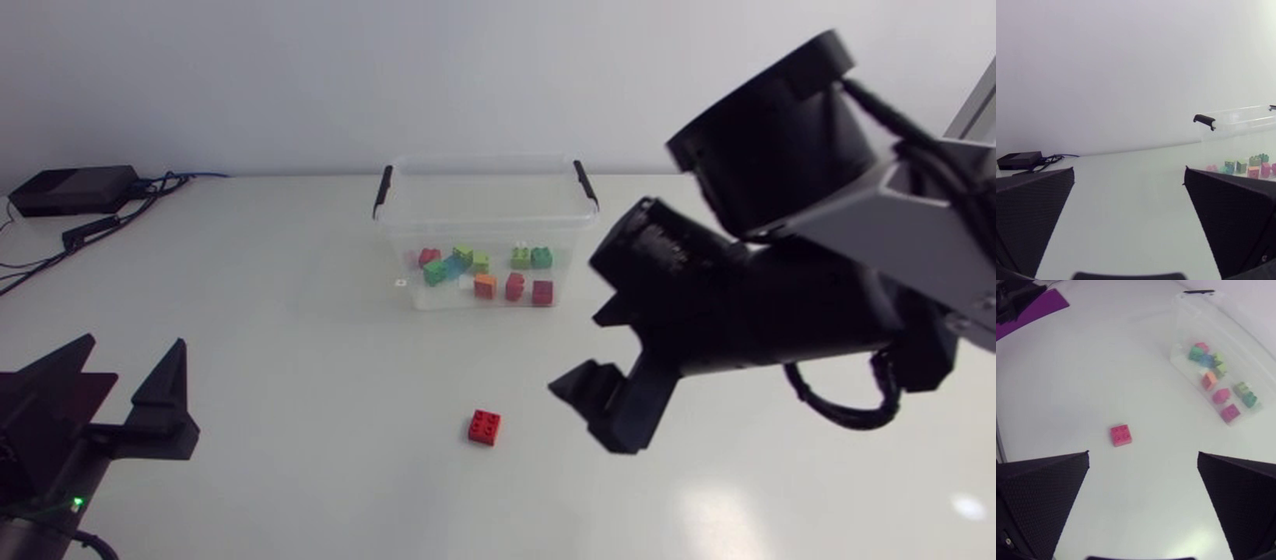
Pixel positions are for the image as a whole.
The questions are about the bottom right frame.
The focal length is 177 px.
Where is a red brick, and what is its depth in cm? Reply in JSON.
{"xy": [1121, 436], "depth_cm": 30.9}
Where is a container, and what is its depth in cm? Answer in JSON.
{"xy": [1253, 350], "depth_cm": 35.7}
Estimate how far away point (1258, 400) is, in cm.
26.2
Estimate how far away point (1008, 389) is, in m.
0.34
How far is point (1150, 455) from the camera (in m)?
0.32
